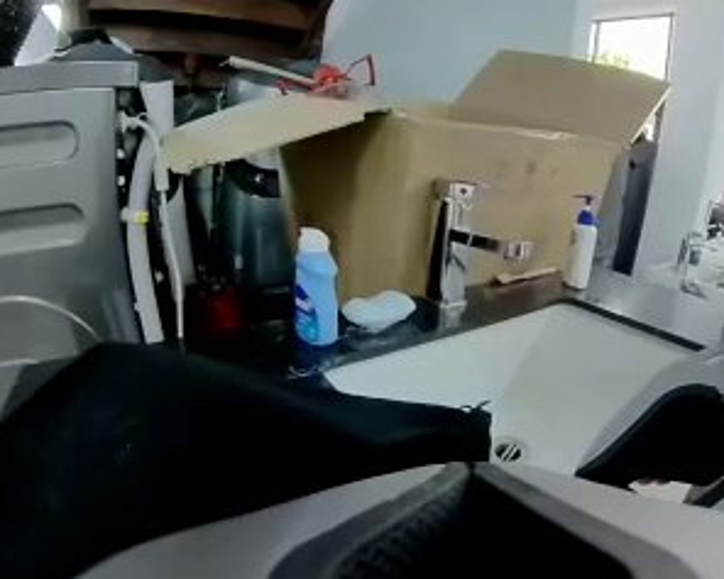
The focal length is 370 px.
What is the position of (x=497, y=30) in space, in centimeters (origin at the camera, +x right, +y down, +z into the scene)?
(40.0, -86.6, 101.0)

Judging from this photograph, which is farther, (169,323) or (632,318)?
(169,323)

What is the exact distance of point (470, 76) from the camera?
1150 millimetres

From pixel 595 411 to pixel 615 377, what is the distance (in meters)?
0.067

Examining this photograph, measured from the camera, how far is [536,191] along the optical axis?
56.0 cm

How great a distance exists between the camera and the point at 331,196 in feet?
1.956

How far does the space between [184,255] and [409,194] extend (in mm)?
1130

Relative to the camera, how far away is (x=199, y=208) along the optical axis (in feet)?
5.735

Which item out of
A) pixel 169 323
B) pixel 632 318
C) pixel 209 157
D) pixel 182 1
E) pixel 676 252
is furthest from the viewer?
pixel 182 1

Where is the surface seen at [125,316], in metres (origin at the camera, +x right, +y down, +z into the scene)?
(-0.316, 0.035, 0.482)

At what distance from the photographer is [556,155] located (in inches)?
21.36

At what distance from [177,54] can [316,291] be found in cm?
225.4

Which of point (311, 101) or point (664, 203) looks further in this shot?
point (664, 203)

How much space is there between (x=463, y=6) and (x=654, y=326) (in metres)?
1.292

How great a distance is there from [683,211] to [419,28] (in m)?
1.406

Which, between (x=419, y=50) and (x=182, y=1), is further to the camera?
(x=182, y=1)

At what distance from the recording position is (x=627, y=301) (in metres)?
0.533

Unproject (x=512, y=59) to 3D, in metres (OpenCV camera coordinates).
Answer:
(0.420, -0.709, 0.946)

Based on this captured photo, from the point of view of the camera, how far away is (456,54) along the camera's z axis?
3.899 ft

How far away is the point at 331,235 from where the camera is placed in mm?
627

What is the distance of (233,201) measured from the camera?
1.368m

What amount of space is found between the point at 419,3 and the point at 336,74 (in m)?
0.930

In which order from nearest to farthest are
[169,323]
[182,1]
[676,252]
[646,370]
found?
[646,370] < [169,323] < [676,252] < [182,1]
